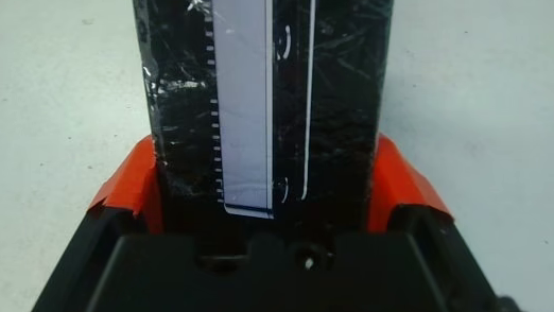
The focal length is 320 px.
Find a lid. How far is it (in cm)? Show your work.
Location: (263, 56)
Opposite edges: (143, 65), (384, 65)
Span in pixels = 384 - 143 = 241 px
Actual span ~ 6.2 cm
Depth = focal length * actual span / span in pixels = 320 * 6.2 / 241 = 8.2 cm
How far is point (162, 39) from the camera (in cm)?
8.1
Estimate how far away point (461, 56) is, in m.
0.150
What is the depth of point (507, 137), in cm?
13.9
